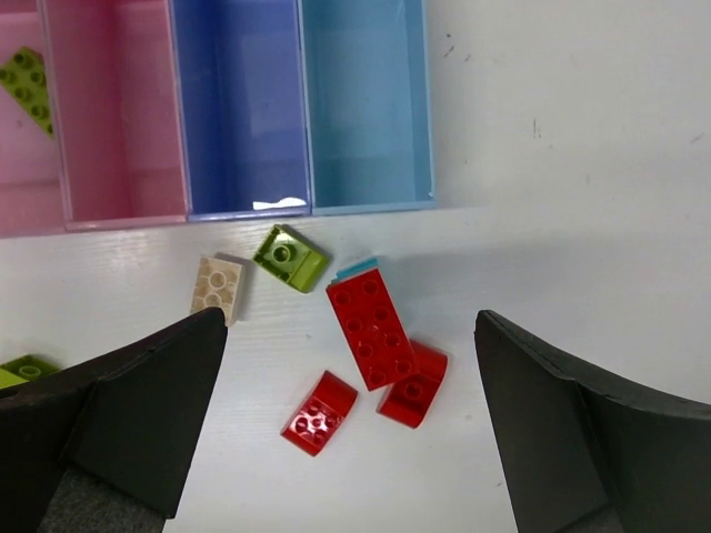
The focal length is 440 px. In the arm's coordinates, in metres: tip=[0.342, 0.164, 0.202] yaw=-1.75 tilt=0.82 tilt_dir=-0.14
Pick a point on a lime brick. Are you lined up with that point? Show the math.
Lime brick: pixel (287, 255)
Spot straight below the gripper: (362, 289)
Error right in the picture ≈ -0.061 m
Error up in the picture ≈ 0.015 m
Picture right, in the arm's axes = (cos(yaw), sin(yaw)) = (cos(-1.75), sin(-1.75)) = (-0.178, -0.984)
Picture up, in the arm's axes = (-sin(yaw), cos(yaw)) = (0.984, -0.178)
Move = error right × picture right + error up × picture up = -0.061 × (-0.178, -0.984) + 0.015 × (0.984, -0.178) = (0.026, 0.057) m
Target = tip + move = (0.342, 0.164) + (0.026, 0.057) = (0.368, 0.221) m
Length of the move = √(0.026² + 0.057²) = 0.063 m
Lined up (within 0.02 m)? 0.063 ≥ 0.02, so no
